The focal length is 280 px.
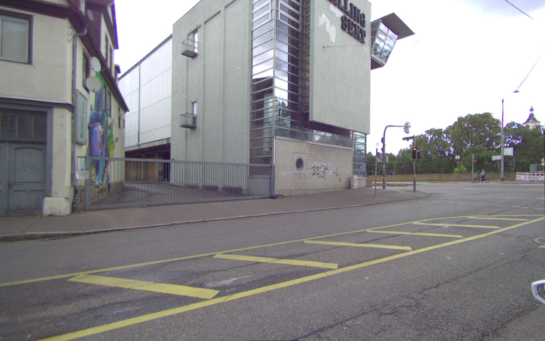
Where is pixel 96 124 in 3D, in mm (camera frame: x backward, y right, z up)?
(-14213, -9062, 2367)

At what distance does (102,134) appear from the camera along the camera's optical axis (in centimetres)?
1573

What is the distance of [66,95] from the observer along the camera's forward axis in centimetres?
976

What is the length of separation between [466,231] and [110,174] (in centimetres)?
1919

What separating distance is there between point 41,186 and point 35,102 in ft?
8.67

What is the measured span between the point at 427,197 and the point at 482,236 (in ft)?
32.4

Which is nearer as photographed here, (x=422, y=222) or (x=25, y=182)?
(x=422, y=222)

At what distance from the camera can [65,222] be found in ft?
26.4

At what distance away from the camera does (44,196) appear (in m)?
9.17

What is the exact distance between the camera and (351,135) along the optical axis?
2427 centimetres

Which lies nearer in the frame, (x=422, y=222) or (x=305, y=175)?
(x=422, y=222)

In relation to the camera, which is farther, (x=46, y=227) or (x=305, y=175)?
(x=305, y=175)

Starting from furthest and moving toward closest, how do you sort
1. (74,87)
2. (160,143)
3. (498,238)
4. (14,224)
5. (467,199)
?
(160,143)
(467,199)
(74,87)
(14,224)
(498,238)

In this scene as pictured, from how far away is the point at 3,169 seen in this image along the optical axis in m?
8.99

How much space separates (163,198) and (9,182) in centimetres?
617

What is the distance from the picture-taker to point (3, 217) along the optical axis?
8345 millimetres

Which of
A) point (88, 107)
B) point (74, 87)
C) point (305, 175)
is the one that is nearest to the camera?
point (74, 87)

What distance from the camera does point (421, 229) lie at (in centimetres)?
712

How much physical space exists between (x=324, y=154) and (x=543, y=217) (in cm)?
1378

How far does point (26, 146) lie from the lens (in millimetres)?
9275

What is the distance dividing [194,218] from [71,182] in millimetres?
4807

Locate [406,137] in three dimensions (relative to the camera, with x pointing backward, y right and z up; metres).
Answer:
(-20.92, 9.87, 2.55)

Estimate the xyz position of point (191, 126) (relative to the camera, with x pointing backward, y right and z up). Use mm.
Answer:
(-24730, -7361, 3878)
